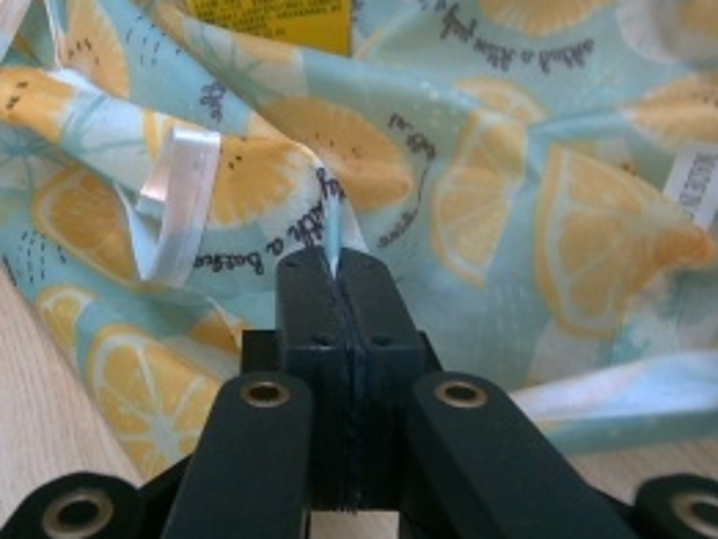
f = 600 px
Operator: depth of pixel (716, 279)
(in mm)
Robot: 129 mm, roughly.
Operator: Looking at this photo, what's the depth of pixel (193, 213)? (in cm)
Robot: 12.2 cm from the camera.
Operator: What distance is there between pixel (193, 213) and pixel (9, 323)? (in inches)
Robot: Looks like 2.7 in.
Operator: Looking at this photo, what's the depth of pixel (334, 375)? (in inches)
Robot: It's 3.1 in away.
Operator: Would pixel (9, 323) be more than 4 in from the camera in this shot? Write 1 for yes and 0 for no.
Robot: 1
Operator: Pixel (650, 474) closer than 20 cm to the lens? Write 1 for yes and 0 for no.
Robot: 1
